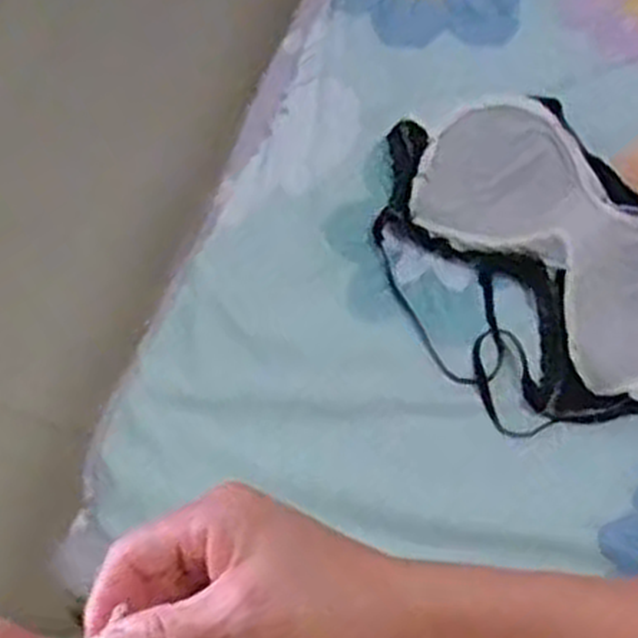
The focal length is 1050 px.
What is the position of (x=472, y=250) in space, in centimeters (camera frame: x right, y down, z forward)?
(12.2, -5.3, 83.4)

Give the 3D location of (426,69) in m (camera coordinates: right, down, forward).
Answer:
(0.091, -0.204, 0.897)

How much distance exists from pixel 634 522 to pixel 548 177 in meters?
0.274

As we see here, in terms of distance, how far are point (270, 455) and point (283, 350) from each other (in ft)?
0.278

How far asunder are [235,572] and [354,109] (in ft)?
1.975

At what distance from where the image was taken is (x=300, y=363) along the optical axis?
838 millimetres

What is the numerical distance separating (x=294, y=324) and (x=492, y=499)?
21.1 cm

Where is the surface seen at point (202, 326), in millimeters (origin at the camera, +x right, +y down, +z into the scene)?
(-91, 7, 852)

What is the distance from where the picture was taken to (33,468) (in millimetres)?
1344

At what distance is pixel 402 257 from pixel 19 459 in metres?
0.703

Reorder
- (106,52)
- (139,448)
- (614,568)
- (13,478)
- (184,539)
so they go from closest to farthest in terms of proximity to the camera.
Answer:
(184,539), (614,568), (139,448), (13,478), (106,52)

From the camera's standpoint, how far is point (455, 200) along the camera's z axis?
837mm

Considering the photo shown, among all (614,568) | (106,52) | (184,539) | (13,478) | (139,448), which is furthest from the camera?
(106,52)

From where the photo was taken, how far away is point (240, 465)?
81.8 centimetres

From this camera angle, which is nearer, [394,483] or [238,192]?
[394,483]

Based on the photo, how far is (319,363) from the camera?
83.5cm

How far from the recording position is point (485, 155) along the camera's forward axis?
83.6 centimetres

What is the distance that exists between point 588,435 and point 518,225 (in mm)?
172

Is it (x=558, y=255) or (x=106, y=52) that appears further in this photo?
(x=106, y=52)

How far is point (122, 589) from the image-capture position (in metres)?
0.364

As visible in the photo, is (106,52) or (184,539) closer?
(184,539)

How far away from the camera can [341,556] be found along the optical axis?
36.8cm

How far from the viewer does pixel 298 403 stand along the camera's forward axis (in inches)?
32.71
